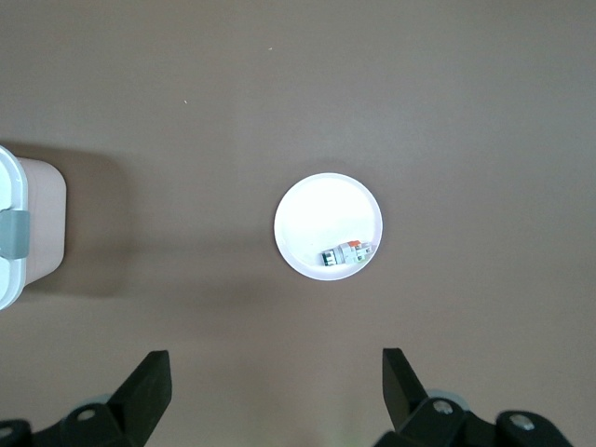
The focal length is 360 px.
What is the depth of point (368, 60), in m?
0.60
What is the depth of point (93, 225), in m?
0.62
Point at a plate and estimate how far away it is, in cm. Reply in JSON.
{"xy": [328, 209], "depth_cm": 62.3}
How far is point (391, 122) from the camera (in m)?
0.61
